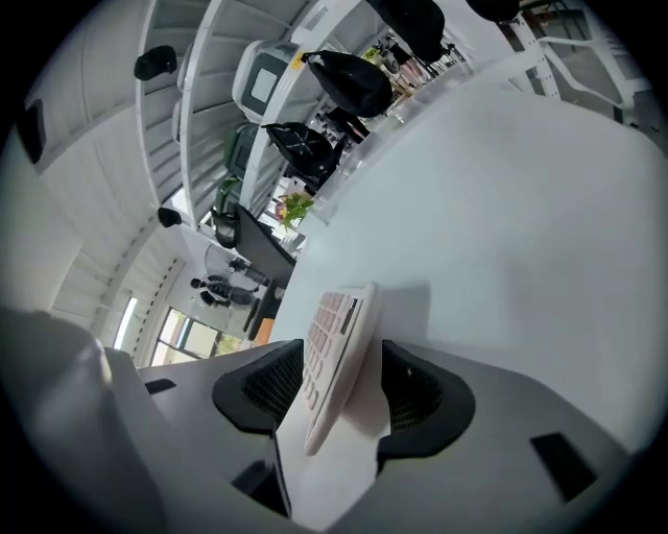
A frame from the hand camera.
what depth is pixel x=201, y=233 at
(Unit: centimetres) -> It's 108 cm away.
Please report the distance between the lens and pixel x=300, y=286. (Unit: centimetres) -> 39 cm or so.
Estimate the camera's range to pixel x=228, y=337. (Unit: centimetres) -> 329 cm, roughly.
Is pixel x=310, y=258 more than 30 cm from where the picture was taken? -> yes
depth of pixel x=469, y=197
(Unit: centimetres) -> Maybe 11 cm.
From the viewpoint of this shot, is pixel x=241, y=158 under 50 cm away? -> no
